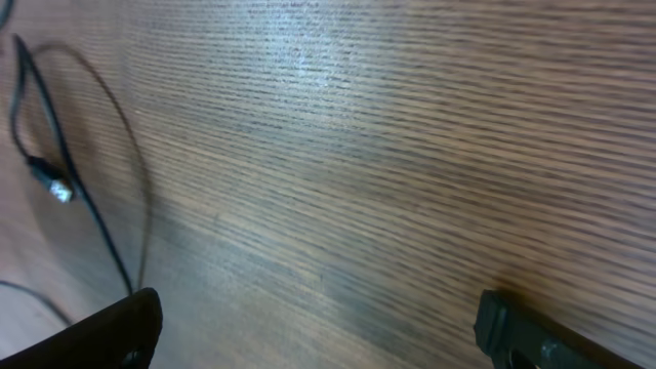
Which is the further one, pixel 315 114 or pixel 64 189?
pixel 64 189

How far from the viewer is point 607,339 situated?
0.087 m

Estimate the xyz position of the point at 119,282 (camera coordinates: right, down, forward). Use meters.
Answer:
(-0.130, 0.063, 0.208)

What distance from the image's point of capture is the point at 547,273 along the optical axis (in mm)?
90

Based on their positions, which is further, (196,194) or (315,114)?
(196,194)

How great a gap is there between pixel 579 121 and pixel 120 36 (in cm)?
18.4

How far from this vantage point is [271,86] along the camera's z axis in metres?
0.121

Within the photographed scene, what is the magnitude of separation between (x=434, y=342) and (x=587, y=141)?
7.6 centimetres

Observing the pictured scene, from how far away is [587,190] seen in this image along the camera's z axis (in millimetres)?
82

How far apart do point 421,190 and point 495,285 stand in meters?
0.035

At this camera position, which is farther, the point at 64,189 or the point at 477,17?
the point at 64,189

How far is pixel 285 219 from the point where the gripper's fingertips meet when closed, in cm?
4.4

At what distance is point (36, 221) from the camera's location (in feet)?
0.824

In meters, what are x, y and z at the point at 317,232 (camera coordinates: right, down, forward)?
(-0.003, 0.018, 0.125)

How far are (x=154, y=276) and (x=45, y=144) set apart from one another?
4.76 inches

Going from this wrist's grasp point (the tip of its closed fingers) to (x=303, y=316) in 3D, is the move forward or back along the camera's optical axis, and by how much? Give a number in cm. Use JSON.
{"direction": "forward", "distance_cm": 4.3}

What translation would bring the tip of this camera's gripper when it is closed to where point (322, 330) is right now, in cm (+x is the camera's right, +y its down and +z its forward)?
(-0.1, 2.5, 4.0)

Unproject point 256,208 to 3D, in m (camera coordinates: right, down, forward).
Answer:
(-0.028, 0.010, 0.137)

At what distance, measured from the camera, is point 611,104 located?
76 millimetres

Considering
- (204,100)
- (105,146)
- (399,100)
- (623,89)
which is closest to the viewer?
(623,89)

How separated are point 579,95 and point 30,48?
0.274 metres

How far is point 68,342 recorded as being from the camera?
0.203 feet

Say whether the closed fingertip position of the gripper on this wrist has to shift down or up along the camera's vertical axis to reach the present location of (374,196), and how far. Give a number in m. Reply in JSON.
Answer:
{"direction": "up", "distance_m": 0.031}

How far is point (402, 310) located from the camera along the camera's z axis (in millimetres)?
114

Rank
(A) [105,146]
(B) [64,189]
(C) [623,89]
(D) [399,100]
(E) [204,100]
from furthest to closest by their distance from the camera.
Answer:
1. (B) [64,189]
2. (A) [105,146]
3. (E) [204,100]
4. (D) [399,100]
5. (C) [623,89]

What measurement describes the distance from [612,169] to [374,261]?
7.0 centimetres

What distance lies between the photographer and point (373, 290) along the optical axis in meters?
0.119
